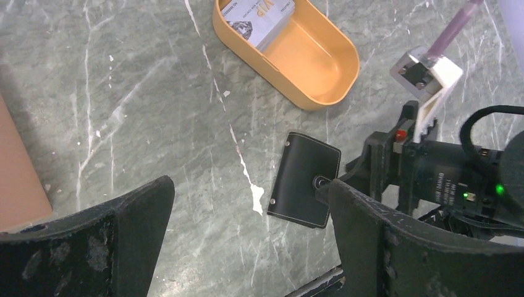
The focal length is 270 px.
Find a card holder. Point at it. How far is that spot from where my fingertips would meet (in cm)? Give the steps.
Where the fingertips would meet: at (250, 181), depth ≈ 14.9 cm
Card holder: at (310, 160), depth ≈ 33.1 cm
Ahead = object depth - fingertip depth = 33.1 - 14.9 = 18.2 cm
Right of the fingertips ≈ 6.7 cm
Down from the fingertips ≈ -0.5 cm
Total distance = √(ahead² + right² + down²) = √(18.2² + 6.7² + (-0.5)²) = 19.4 cm
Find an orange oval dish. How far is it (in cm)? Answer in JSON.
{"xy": [308, 63], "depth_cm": 35.9}
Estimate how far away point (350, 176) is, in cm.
25.1
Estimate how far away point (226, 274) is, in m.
0.301
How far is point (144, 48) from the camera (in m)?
0.297
